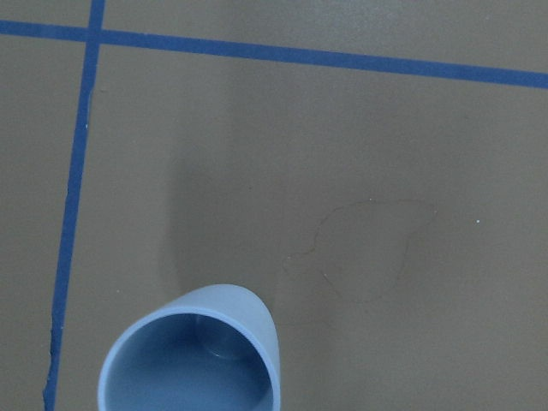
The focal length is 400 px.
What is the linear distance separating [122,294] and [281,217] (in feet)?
0.411

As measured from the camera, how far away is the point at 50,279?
28.3 centimetres

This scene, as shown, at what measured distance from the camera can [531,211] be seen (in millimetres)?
262

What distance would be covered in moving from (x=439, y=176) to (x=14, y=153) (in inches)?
11.79

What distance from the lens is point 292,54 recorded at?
271mm

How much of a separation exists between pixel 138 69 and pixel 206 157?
0.079 metres

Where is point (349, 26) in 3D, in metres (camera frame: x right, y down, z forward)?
(0.051, -0.121, 0.269)

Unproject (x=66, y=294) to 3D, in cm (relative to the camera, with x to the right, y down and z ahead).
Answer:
(-14.9, 6.5, 28.2)

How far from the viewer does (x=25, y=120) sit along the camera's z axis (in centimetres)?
28.3

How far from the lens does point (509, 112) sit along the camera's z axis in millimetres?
262

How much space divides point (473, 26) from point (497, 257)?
15.6 cm

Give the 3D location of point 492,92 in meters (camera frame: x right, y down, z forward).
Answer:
(0.146, -0.075, 0.263)

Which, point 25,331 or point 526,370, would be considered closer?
point 526,370

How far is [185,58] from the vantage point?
27.6 cm

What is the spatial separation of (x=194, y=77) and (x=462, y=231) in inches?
8.31

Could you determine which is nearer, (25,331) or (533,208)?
(533,208)

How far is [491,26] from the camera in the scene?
263mm

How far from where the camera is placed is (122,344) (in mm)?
176

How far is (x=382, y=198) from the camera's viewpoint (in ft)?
0.879

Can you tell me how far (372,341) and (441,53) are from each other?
7.87 inches
